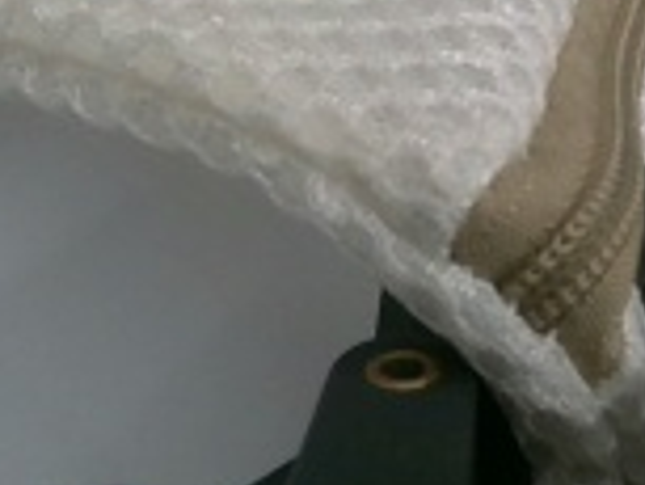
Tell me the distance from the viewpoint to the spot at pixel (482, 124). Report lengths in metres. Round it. 0.07
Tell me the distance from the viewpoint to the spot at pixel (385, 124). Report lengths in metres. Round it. 0.07
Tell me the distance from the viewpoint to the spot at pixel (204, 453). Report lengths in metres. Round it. 0.11
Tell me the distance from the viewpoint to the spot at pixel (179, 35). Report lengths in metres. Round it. 0.07
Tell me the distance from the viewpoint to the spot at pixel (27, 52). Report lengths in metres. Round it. 0.08
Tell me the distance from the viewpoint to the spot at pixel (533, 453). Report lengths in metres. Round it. 0.08
